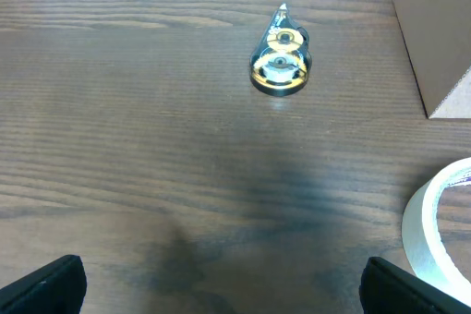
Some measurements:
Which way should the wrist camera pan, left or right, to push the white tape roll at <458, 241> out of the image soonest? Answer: left
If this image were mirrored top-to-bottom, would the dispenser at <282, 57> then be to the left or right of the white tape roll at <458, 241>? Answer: left
